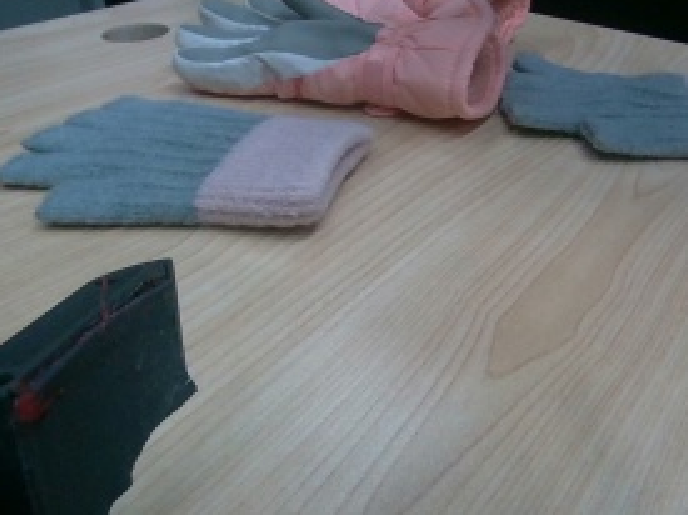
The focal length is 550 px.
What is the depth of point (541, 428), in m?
0.15
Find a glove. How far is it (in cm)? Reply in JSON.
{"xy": [146, 161], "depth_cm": 24.1}
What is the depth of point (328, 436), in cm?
14.6
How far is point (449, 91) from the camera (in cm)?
26.6
